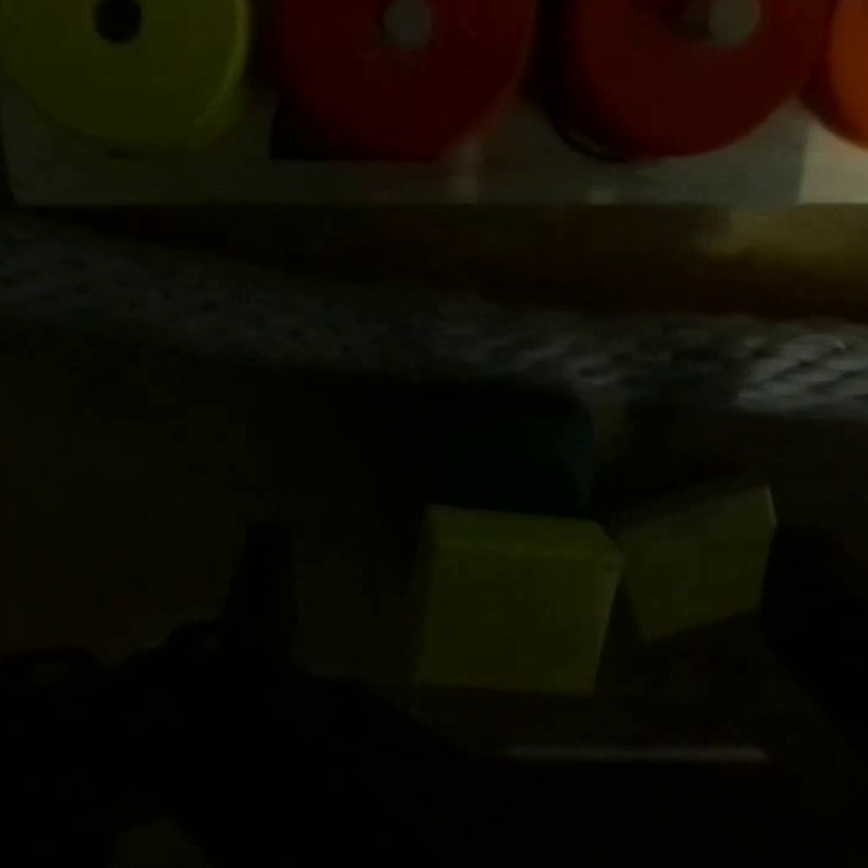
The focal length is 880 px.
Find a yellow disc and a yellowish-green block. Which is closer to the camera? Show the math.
Yellow disc: at (123, 64), depth ~ 12.7 cm
Yellowish-green block: at (520, 570), depth ~ 14.9 cm
Compare the depths: 12.7 < 14.9
Closer: yellow disc
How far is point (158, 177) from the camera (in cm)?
15.2
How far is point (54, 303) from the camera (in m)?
0.158
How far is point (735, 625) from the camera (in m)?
0.199
